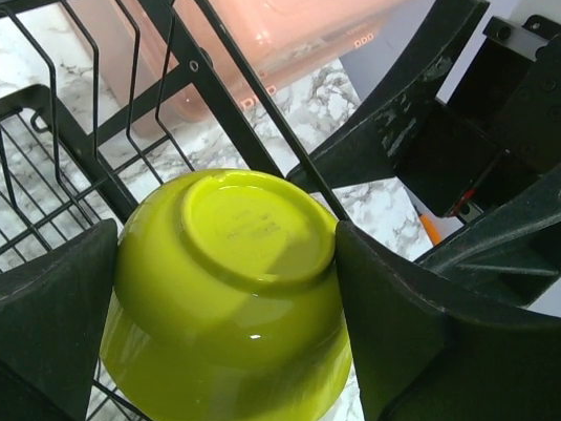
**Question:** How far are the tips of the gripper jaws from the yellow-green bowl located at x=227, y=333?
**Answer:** 4.1 centimeters.

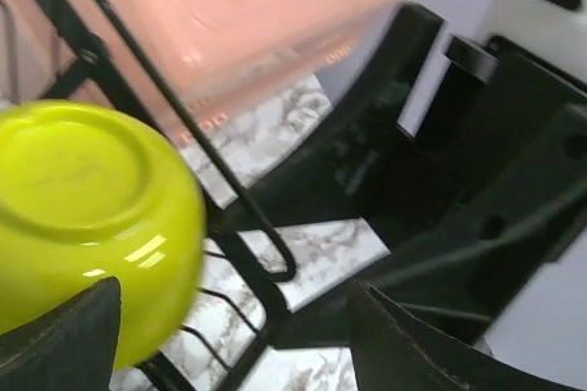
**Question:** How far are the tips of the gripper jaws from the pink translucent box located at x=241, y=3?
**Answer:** 25.5 centimeters.

